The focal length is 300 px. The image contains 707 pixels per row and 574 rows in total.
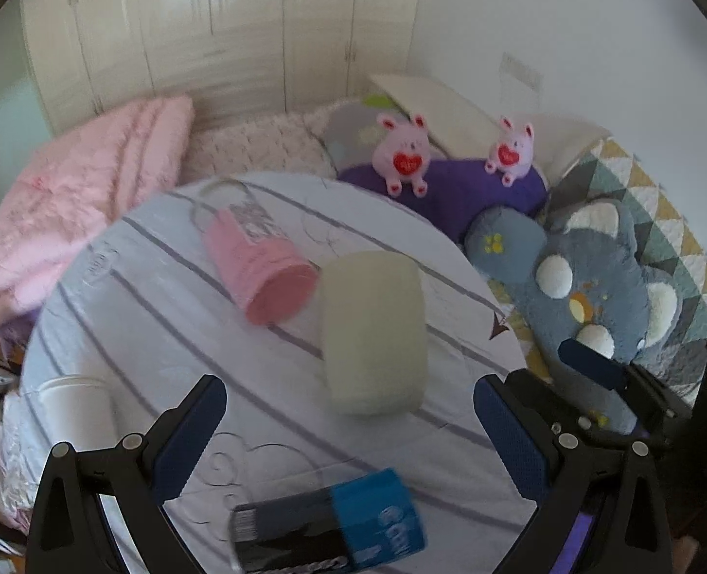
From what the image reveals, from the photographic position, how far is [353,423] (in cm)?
21.0

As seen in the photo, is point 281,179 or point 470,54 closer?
point 281,179

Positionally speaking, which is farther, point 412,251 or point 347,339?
point 412,251

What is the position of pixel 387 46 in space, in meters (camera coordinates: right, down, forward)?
(0.221, -1.492, 1.409)

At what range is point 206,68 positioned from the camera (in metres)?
1.207

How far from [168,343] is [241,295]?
9.5 centimetres

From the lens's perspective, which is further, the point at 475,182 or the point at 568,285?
the point at 475,182

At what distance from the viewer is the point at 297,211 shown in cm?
32.1

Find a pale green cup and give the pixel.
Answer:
(374, 331)

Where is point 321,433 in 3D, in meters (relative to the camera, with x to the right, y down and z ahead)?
(-0.024, 0.109, 0.203)

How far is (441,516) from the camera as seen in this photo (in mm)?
169

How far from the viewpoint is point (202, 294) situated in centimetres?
25.5

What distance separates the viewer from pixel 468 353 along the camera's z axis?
0.811 feet

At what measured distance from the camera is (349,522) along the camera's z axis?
4.89 inches

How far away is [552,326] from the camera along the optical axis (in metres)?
0.564

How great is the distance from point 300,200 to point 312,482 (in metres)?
0.285

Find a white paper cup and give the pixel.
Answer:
(80, 409)

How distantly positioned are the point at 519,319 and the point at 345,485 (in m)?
0.655

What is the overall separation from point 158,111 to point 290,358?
1.337m

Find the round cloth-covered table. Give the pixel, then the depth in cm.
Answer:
[170, 321], 23.7 cm

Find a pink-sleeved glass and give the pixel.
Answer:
[257,263]
